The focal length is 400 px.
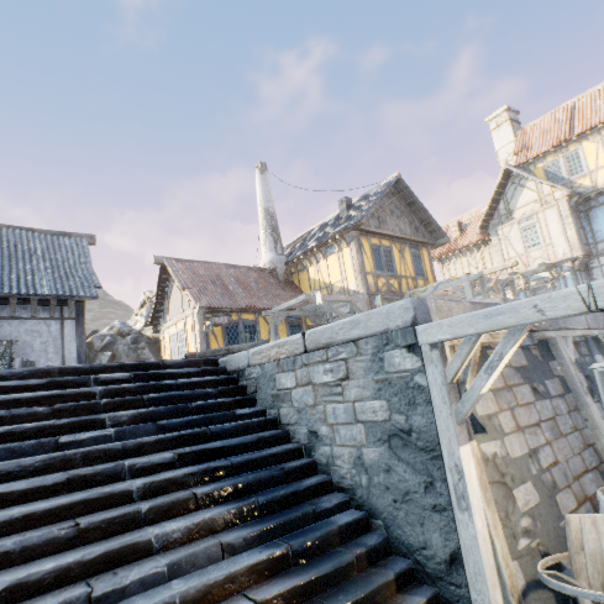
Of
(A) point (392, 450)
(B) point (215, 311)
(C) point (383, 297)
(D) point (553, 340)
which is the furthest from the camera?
(C) point (383, 297)

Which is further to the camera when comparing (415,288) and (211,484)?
(415,288)

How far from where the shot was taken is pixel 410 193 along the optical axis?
20.2 m

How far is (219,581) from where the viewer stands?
3.14m

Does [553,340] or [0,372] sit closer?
[0,372]

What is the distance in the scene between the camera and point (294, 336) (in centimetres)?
534

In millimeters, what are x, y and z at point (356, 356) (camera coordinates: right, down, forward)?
(610, 638, 4555)

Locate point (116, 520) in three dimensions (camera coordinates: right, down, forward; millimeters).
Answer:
(-1698, 2004, 3422)

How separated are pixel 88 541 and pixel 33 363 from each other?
380 inches

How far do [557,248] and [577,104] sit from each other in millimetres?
8306

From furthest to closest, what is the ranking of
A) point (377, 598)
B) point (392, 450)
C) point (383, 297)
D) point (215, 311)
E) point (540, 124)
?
point (540, 124)
point (383, 297)
point (215, 311)
point (392, 450)
point (377, 598)

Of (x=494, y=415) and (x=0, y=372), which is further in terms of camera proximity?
(x=0, y=372)

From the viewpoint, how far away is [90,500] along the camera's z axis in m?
3.54

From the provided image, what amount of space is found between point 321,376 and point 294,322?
13451mm

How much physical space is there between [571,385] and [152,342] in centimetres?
2076

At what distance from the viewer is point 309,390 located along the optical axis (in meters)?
5.15

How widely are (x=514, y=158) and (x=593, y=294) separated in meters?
26.4

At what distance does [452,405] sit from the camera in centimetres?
366

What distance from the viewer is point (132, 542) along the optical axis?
3243 millimetres

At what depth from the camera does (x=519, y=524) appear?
3.95 m

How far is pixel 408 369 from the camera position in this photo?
402 cm

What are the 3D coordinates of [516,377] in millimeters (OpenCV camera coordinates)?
(2761, 994, 5249)

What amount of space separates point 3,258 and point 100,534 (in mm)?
11766
